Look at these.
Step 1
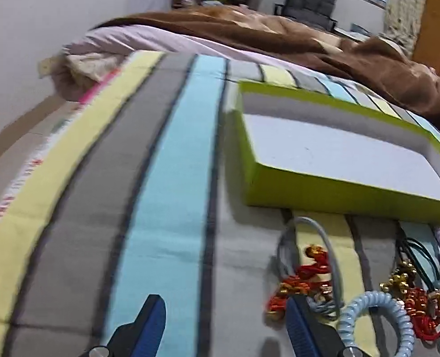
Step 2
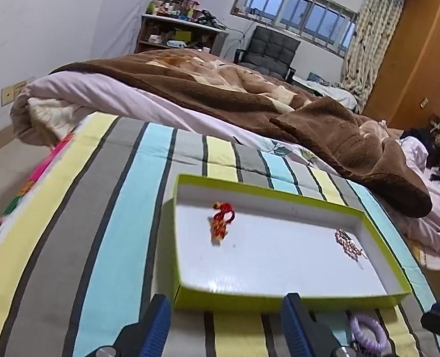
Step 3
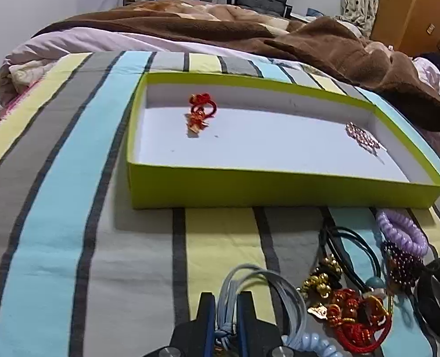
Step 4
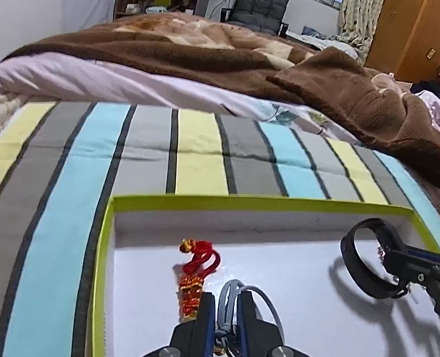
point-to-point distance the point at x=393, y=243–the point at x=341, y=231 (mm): 53
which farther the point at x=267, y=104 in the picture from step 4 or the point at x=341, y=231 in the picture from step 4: point at x=267, y=104 in the picture from step 4
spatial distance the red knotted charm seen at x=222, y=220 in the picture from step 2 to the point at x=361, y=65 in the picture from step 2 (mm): 2652
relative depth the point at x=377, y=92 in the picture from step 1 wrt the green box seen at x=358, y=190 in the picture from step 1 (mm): 421
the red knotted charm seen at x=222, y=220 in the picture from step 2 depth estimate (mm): 284
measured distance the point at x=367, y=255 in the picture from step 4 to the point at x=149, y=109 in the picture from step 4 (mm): 283
